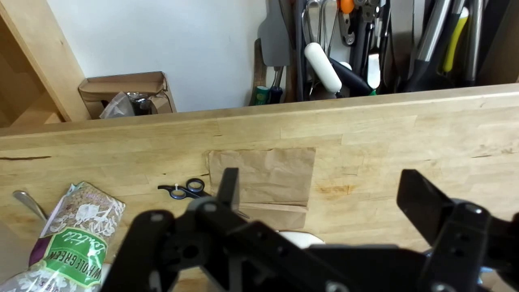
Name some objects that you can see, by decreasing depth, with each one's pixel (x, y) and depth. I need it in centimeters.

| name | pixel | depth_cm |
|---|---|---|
| yellow handled utensil | [448, 65] | 55.3 |
| brown paper bag | [161, 102] | 55.0 |
| small cardboard box | [94, 91] | 53.6 |
| gray spatula | [273, 33] | 51.4 |
| white handled utensil | [314, 53] | 50.2 |
| black scissors | [194, 188] | 49.4 |
| metal spoon | [23, 196] | 48.8 |
| brown paper bag | [269, 179] | 48.5 |

